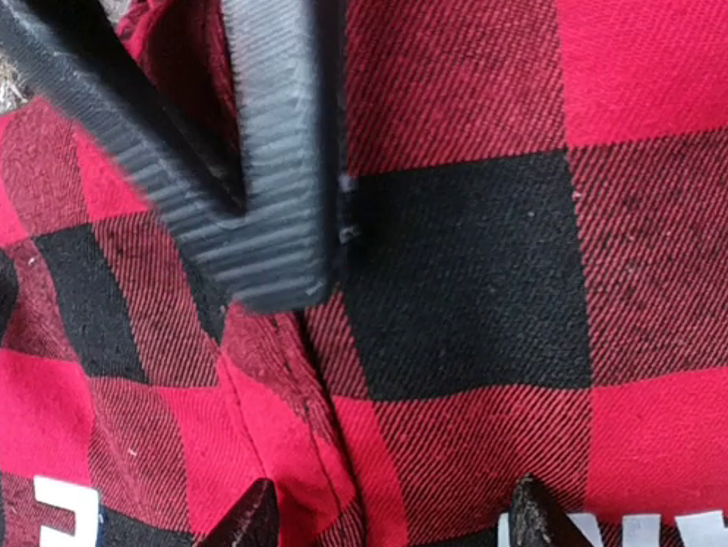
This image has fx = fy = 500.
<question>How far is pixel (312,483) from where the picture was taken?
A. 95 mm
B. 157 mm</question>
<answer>A</answer>
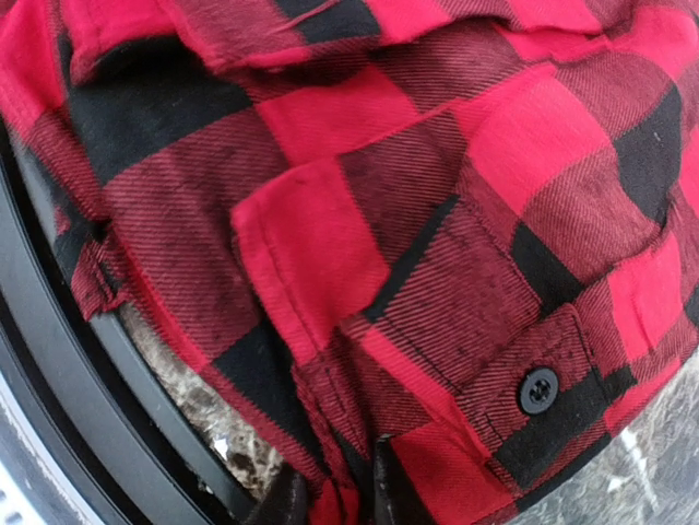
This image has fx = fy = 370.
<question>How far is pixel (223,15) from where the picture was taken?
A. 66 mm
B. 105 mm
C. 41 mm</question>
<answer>A</answer>
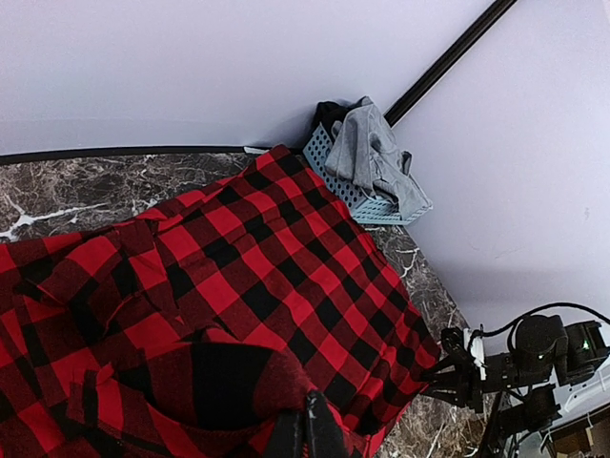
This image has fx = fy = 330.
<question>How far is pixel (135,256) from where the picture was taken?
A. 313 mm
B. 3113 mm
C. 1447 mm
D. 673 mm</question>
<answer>A</answer>
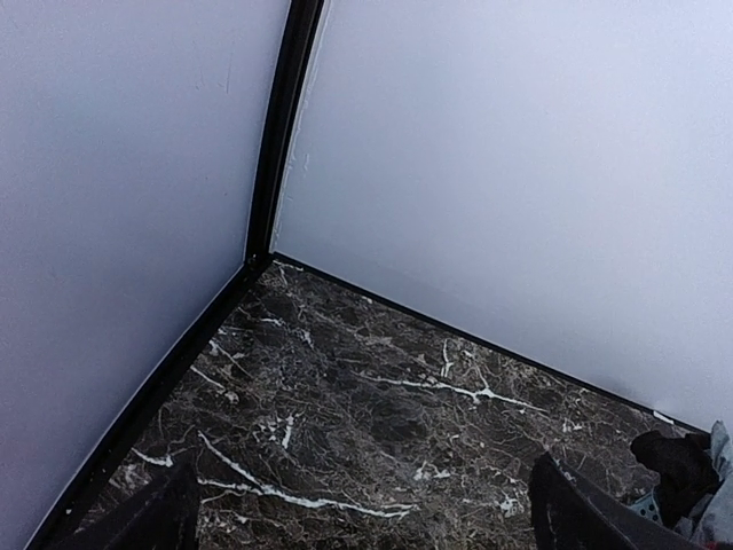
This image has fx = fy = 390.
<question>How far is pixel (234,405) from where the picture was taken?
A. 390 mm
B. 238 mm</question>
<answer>A</answer>
